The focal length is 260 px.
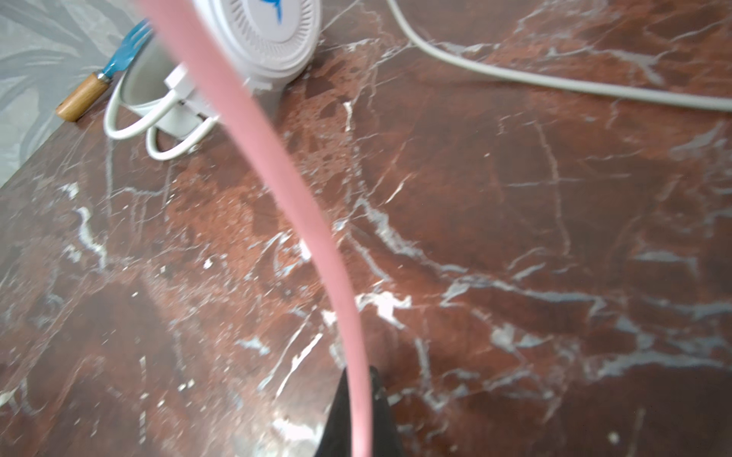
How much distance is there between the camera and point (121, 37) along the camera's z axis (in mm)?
471

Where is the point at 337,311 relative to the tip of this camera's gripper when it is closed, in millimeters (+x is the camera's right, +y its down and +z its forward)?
(-8, -14, 28)

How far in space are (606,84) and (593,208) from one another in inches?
2.39

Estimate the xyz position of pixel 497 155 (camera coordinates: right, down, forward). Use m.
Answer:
(0.070, -0.035, 0.128)

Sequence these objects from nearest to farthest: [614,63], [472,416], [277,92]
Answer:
[472,416]
[614,63]
[277,92]

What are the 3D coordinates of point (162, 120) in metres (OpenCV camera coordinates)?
(-0.145, -0.077, 0.193)

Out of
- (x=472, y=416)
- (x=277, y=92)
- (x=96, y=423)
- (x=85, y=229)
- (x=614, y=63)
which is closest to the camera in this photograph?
(x=472, y=416)

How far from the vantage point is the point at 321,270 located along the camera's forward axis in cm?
14.2

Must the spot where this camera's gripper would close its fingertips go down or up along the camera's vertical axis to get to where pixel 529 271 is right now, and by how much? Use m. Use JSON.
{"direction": "up", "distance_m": 0.035}

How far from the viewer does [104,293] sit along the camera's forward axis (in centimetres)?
19.5

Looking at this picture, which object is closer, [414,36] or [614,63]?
[614,63]

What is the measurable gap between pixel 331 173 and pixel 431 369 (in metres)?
0.113

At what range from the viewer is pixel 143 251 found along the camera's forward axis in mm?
199

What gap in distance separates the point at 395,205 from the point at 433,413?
86mm

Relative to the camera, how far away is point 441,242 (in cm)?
12.0

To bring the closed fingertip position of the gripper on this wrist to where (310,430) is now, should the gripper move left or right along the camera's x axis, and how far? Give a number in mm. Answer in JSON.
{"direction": "left", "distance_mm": 18}

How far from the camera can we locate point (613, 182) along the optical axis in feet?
0.345

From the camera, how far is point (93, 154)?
316mm

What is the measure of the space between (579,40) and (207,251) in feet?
0.812

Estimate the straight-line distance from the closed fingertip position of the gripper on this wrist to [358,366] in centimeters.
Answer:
0.4

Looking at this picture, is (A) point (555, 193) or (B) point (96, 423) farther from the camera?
(B) point (96, 423)

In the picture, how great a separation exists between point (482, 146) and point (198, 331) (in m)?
0.184

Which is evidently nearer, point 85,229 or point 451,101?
point 451,101

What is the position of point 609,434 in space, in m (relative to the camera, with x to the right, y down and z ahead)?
(0.077, 0.058, 0.078)

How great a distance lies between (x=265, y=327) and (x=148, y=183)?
0.198 metres

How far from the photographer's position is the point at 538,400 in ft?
0.285

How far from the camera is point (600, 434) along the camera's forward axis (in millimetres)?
79
